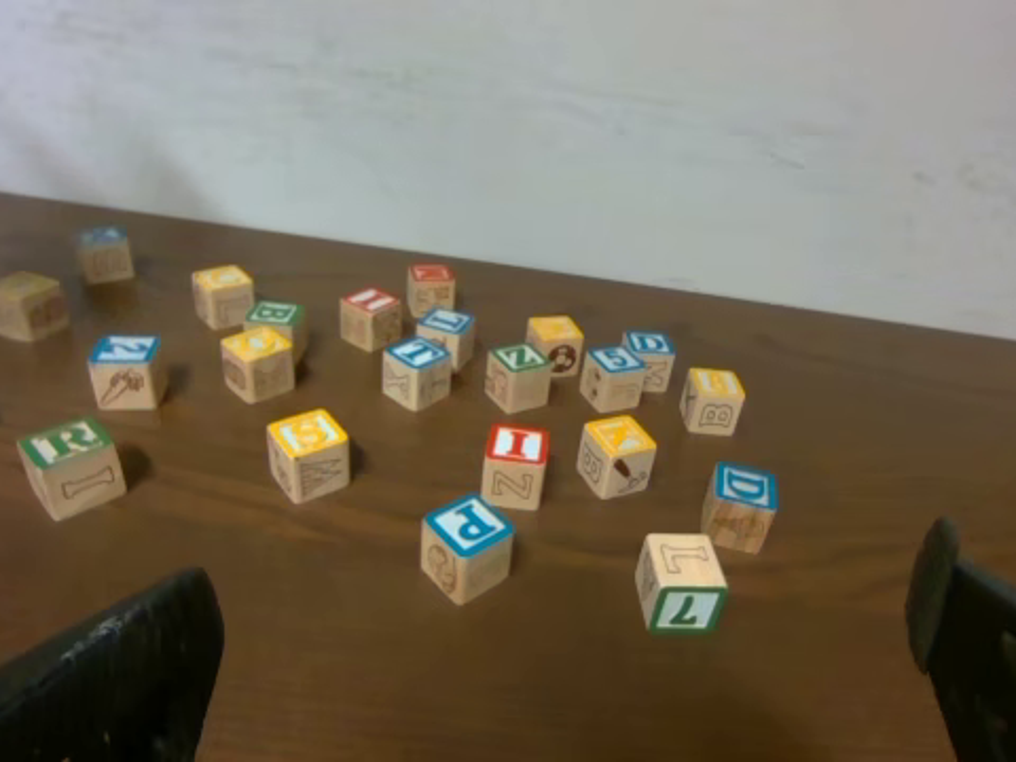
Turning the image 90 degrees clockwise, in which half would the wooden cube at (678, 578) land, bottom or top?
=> bottom
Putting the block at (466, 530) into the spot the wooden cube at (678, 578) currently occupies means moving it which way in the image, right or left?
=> right
